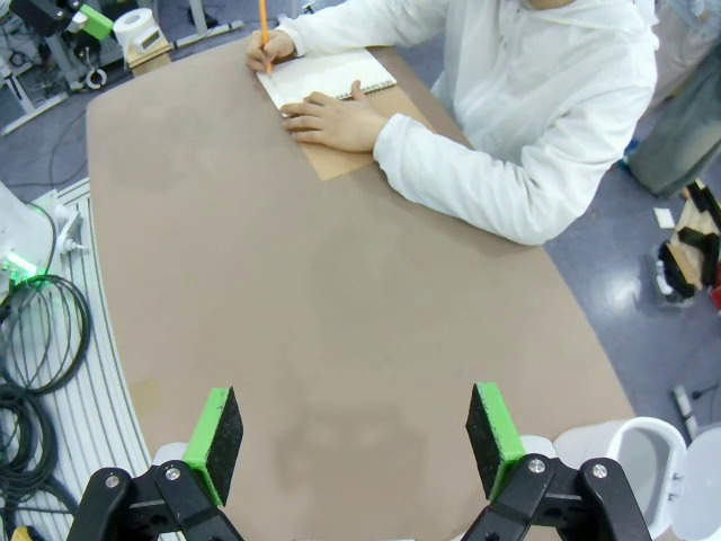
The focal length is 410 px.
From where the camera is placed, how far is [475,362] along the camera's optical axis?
48.7cm

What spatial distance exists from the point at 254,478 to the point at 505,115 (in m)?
0.609

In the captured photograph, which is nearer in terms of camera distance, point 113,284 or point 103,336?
point 113,284

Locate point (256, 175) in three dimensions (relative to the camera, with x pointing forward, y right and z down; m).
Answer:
(0.572, -0.154, -0.157)

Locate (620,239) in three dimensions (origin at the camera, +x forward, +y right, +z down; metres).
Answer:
(1.619, 1.186, -0.199)

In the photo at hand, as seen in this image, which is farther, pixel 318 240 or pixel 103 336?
pixel 103 336

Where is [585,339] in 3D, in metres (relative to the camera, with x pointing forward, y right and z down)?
(0.506, 0.309, 0.079)

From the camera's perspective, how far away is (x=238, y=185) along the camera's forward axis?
56.4 cm

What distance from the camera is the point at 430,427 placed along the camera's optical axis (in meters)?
0.455

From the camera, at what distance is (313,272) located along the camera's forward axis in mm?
520

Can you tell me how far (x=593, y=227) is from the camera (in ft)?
5.360

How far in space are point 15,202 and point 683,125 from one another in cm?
226.0

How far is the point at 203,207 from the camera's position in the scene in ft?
1.794

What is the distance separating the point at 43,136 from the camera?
1611 mm

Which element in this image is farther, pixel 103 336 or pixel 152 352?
pixel 103 336

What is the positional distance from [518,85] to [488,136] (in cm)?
10.8

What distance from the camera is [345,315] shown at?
50.1cm

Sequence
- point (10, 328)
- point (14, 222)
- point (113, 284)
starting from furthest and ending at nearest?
point (10, 328), point (14, 222), point (113, 284)

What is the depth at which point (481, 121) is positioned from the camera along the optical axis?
2.029ft

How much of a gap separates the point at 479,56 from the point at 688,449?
630 mm

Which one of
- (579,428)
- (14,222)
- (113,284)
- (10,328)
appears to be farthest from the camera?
(10,328)

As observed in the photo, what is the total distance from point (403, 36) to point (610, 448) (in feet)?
2.472

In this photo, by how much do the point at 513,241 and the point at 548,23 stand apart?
1.068 feet
